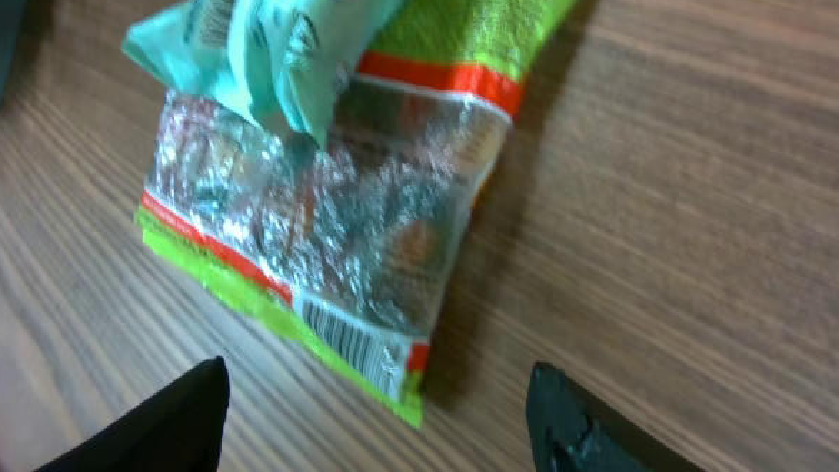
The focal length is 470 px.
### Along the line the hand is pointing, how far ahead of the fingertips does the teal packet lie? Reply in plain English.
Close to 4.7 cm.

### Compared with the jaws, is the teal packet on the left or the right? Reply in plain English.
My answer: left.

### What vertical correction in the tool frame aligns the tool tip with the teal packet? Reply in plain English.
Looks like 6.1 cm up.

